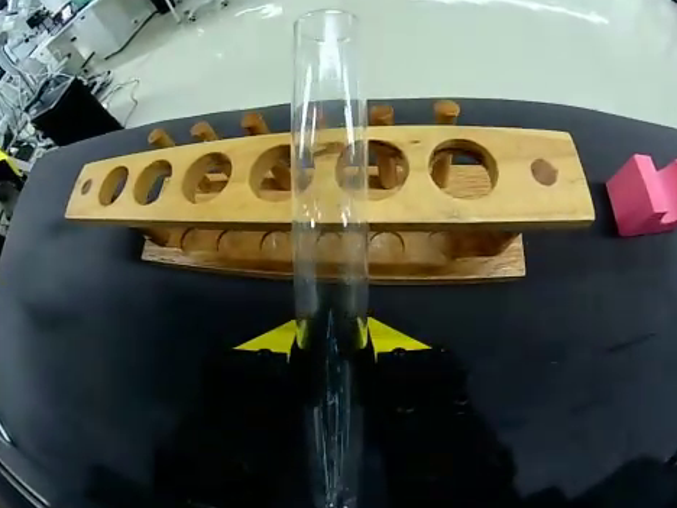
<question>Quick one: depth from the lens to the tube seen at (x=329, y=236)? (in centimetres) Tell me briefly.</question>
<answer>Somewhere near 8.4 centimeters.</answer>
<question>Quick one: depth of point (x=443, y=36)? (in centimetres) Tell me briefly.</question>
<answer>Somewhere near 131.9 centimeters.</answer>
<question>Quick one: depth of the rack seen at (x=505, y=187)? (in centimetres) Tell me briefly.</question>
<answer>Somewhere near 8.0 centimeters.</answer>
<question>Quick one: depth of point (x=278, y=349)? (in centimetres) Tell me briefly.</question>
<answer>Somewhere near 8.6 centimeters.</answer>
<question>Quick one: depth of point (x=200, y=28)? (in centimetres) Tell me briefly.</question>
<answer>Somewhere near 181.1 centimeters.</answer>
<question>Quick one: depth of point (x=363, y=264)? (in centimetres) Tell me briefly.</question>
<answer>Somewhere near 8.8 centimeters.</answer>
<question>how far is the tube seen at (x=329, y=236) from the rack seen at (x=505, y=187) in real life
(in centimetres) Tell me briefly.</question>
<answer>That's roughly 5.5 centimeters.</answer>
